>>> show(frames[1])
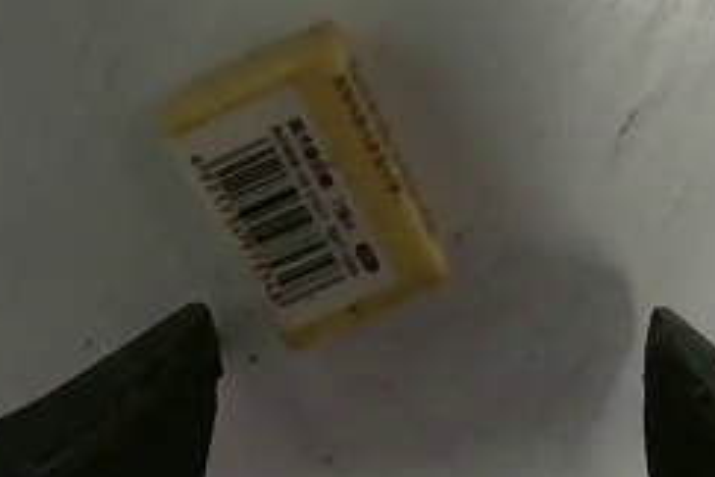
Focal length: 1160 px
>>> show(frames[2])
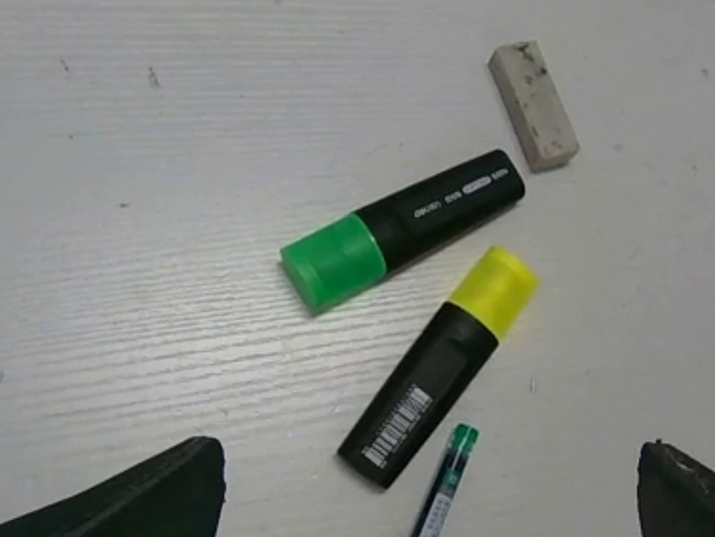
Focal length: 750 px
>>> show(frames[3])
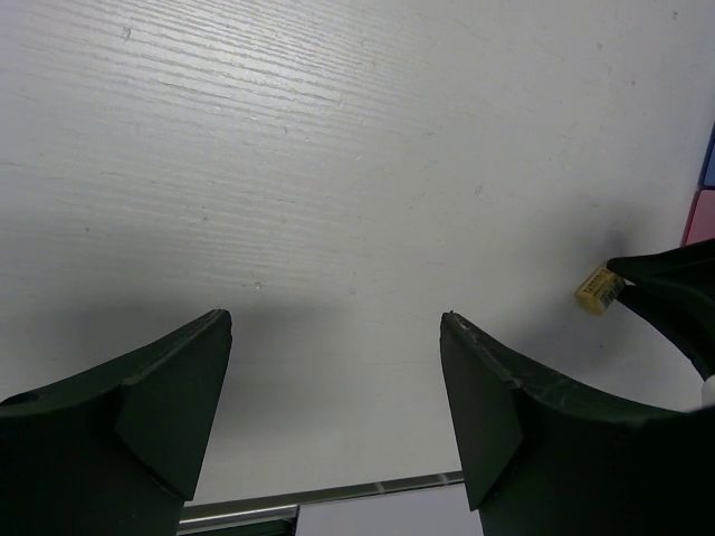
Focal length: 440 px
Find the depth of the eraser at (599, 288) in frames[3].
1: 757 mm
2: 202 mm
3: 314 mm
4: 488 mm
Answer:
3
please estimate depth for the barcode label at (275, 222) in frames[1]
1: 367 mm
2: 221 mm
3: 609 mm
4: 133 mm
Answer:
4
